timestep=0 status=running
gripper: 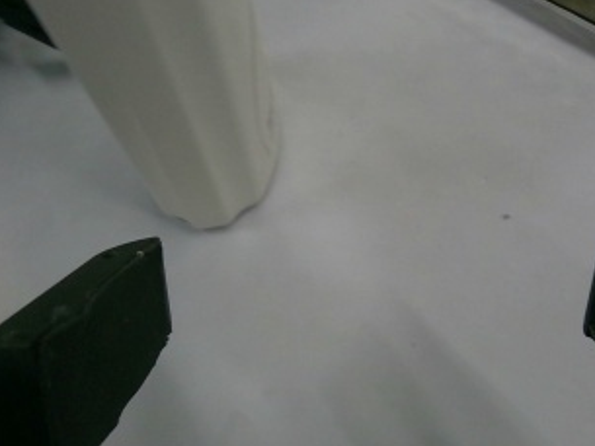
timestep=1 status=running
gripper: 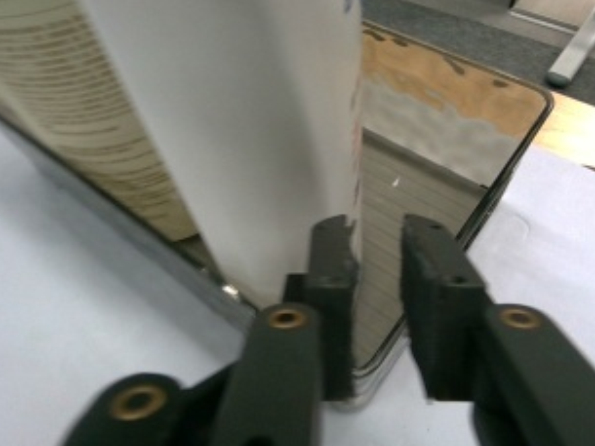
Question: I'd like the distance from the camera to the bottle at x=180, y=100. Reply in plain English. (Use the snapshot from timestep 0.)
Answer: The camera is separated from the bottle at x=180, y=100 by 127 millimeters.

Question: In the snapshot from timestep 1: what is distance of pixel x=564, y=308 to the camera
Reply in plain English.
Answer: The distance between the camera and pixel x=564, y=308 comes out to 197 millimeters.

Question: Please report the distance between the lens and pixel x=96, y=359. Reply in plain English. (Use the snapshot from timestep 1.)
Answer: The picture puts pixel x=96, y=359 at a depth of 215 millimeters.

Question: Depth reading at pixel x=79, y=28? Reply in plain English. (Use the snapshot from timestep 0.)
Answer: From where the picture was taken, pixel x=79, y=28 is about 110 millimeters away.

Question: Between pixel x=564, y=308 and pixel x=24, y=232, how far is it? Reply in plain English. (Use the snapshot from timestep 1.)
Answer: As the crow flies, pixel x=24, y=232 to pixel x=564, y=308 is 302 millimeters.

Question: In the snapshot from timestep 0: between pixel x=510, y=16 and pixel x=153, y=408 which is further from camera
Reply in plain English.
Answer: Ranking pixel x=510, y=16 and pixel x=153, y=408 by depth, the farther comes out as pixel x=510, y=16.

